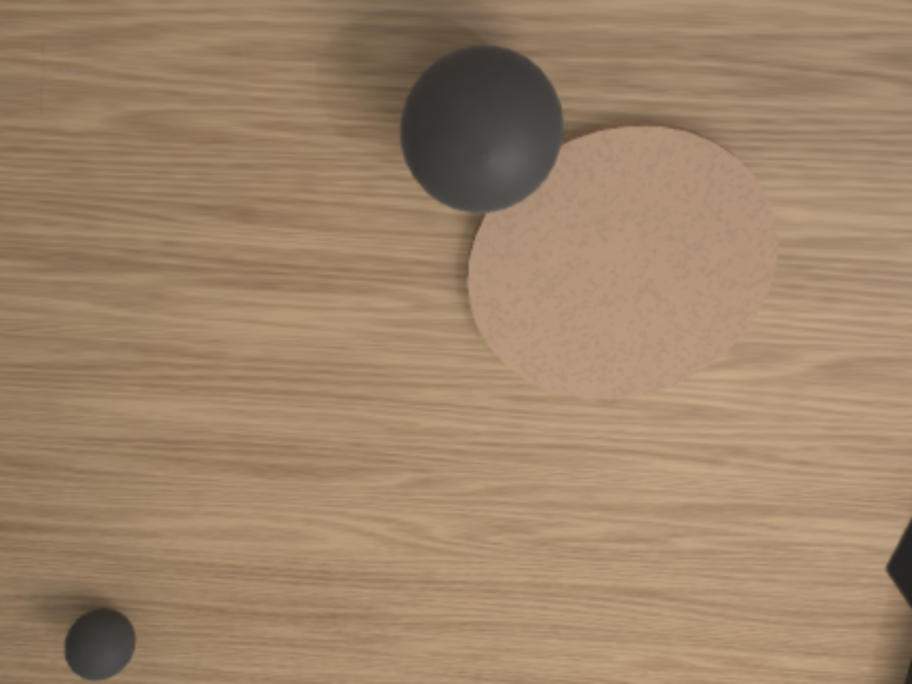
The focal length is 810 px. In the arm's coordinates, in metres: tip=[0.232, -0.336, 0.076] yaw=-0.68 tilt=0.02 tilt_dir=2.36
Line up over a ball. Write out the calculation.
Ball: pixel (482, 129)
Spot straight below the gripper: (401, 124)
Error right in the picture ~ 0.018 m
Error up in the picture ~ 0.004 m
Picture right, in the arm's axes = (cos(yaw), sin(yaw)) = (cos(-0.68), sin(-0.68)) = (0.778, -0.629)
Picture up, in the arm's axes = (-sin(yaw), cos(yaw)) = (0.629, 0.778)
Move = error right * picture right + error up * picture up = 0.018 * (0.778, -0.629) + 0.004 * (0.629, 0.778) = (0.017, -0.008) m
Goal = tip + move = (0.232, -0.336) + (0.017, -0.008) = (0.249, -0.344) m
Length of the move = sqrt(0.017**2 + (-0.008)**2) = 0.019 m
Lined up already (within 0.02 m)? 0.019 < 0.02, so yes
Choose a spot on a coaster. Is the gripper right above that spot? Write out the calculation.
Coaster: pixel (623, 262)
Spot straight below the gripper: (401, 124)
Error right in the picture ~ 0.067 m
Error up in the picture ~ -0.043 m
Picture right, in the arm's axes = (cos(yaw), sin(yaw)) = (cos(-0.68), sin(-0.68)) = (0.778, -0.629)
Picture up, in the arm's axes = (-sin(yaw), cos(yaw)) = (0.629, 0.778)
Move = error right * picture right + error up * picture up = 0.067 * (0.778, -0.629) + (-0.043) * (0.629, 0.778) = (0.025, -0.076) m
Goal = tip + move = (0.232, -0.336) + (0.025, -0.076) = (0.257, -0.412) m
Length of the move = sqrt(0.025**2 + (-0.076)**2) = 0.080 m
Lined up (within 0.02 m)? 0.080 >= 0.02, so no
